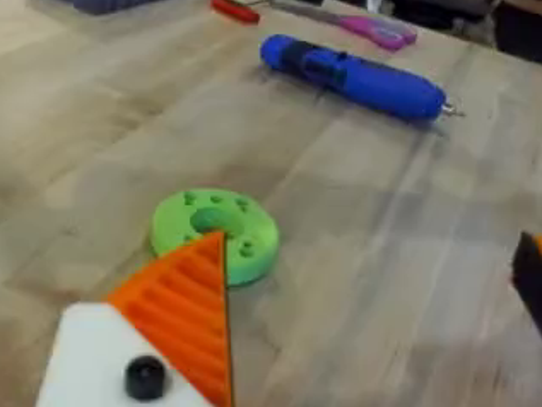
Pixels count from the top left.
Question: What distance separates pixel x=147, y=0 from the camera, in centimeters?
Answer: It's about 81.3 cm away.

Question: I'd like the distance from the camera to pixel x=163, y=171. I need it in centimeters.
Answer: 50.6 cm or so.

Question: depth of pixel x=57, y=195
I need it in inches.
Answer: 17.7 in from the camera.

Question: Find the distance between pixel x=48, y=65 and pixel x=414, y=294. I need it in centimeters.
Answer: Roughly 42.0 cm.

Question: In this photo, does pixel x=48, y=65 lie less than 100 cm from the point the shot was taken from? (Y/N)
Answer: Y

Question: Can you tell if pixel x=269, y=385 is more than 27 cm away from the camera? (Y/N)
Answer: Y

